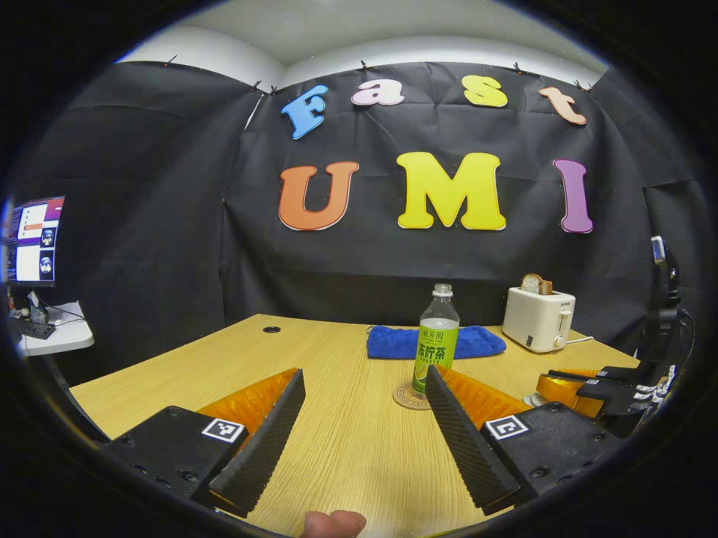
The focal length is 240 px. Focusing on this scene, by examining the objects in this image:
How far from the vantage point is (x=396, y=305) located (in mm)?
703

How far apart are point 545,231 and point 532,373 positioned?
1.670 feet

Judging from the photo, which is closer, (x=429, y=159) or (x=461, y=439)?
(x=461, y=439)

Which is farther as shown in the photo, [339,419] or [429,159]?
[429,159]

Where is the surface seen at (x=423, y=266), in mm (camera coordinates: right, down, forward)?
(187, -9, 674)

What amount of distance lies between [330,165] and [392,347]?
2.268 ft

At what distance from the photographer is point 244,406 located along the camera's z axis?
0.085m

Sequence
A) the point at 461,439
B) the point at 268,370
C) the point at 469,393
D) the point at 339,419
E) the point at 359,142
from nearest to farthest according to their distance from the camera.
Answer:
the point at 461,439 < the point at 469,393 < the point at 339,419 < the point at 268,370 < the point at 359,142

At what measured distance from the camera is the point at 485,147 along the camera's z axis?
0.625 m

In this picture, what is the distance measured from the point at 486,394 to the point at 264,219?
839 mm

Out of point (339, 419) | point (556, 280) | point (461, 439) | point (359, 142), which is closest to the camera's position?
point (461, 439)

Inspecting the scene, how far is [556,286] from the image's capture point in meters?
0.589

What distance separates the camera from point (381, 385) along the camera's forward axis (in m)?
0.357

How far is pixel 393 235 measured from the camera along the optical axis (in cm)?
70.2

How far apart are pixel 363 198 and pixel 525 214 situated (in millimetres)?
522

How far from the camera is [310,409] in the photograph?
0.908 ft

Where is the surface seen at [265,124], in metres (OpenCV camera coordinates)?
(-0.424, -0.749, 0.839)

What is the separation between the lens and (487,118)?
0.615 metres

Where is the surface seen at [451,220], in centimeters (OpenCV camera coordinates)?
(27.3, -16.7, 65.9)

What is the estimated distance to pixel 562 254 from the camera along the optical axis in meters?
0.577

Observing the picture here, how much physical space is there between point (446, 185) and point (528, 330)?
52.3cm

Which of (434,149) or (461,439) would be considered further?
(434,149)

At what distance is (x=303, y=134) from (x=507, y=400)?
1.054 metres
